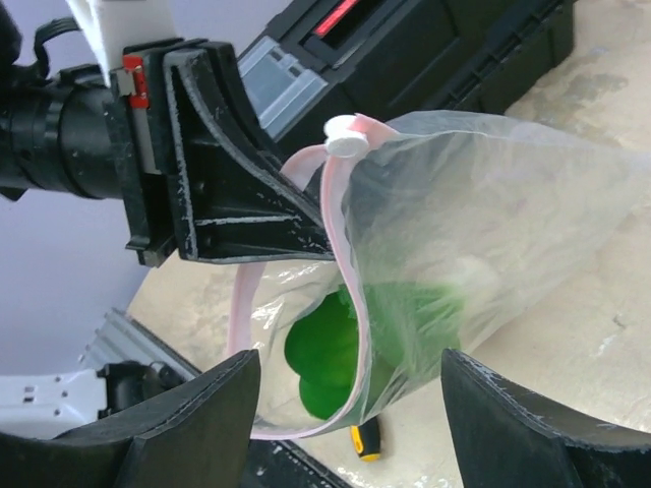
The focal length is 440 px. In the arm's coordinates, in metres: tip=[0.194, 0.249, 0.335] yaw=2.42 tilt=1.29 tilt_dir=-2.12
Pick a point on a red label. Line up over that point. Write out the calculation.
Red label: pixel (332, 22)
Spot straight below the gripper: (523, 442)
Error right in the picture ≈ -0.074 m
Error up in the picture ≈ 0.368 m
Picture right, in the arm's axes = (cos(yaw), sin(yaw)) = (cos(2.42), sin(2.42)) = (-0.751, 0.661)
Picture up, in the arm's axes = (-sin(yaw), cos(yaw)) = (-0.661, -0.751)
Move = error right * picture right + error up * picture up = -0.074 * (-0.751, 0.661) + 0.368 * (-0.661, -0.751) = (-0.188, -0.325) m
Target = tip + move = (0.194, 0.249) + (-0.188, -0.325) = (0.006, -0.076) m
Length of the move = sqrt((-0.188)^2 + (-0.325)^2) = 0.375 m
Already lined up (within 0.02 m)? 0.375 >= 0.02, so no
